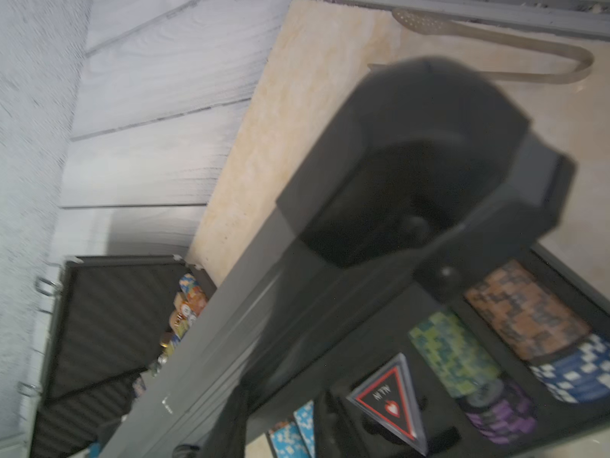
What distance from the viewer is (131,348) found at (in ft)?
1.81

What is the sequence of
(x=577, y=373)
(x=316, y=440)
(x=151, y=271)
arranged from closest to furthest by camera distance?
(x=316, y=440), (x=577, y=373), (x=151, y=271)

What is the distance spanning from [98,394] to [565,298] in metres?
0.83

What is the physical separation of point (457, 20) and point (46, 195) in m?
0.62

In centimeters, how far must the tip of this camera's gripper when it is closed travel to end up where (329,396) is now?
1.8

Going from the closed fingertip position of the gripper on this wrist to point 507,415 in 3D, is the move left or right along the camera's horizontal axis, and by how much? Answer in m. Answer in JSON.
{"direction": "right", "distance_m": 0.136}

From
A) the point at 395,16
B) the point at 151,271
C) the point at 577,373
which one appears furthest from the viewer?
the point at 151,271

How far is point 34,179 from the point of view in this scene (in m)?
0.39

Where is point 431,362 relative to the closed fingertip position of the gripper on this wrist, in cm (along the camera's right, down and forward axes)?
(10.1, 4.1, 10.6)

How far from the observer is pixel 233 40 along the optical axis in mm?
454

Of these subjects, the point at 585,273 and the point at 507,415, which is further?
the point at 585,273

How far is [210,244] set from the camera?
544 millimetres

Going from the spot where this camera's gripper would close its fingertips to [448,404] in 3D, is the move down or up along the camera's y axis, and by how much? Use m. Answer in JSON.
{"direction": "down", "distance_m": 0.069}

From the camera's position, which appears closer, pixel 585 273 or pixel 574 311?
pixel 574 311

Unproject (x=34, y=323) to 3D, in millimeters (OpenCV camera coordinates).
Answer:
(-586, 191, 500)

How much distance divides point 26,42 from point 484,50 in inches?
21.09

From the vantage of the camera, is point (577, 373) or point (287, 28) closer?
point (577, 373)

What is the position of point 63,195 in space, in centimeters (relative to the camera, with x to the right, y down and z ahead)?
(-42.8, -5.4, 41.9)

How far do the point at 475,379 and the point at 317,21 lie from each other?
0.46m

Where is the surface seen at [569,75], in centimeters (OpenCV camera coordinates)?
(20.5, -11.1, 22.1)

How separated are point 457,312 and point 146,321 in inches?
23.48

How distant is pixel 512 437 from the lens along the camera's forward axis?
0.17 metres

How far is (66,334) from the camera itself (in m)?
0.43

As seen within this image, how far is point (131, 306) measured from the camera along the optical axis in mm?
496

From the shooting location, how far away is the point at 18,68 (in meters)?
0.32

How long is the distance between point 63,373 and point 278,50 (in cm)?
72.0

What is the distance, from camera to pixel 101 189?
17.70 inches
